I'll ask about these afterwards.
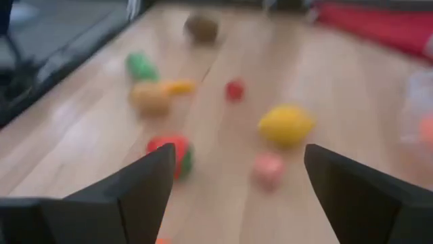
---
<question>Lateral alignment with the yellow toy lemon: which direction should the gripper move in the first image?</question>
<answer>Right.</answer>
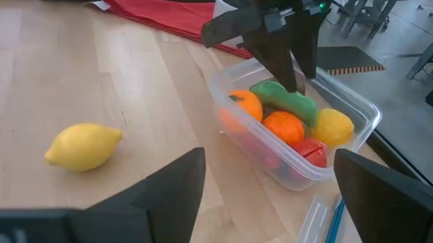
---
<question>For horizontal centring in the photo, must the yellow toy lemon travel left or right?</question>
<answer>Right.</answer>
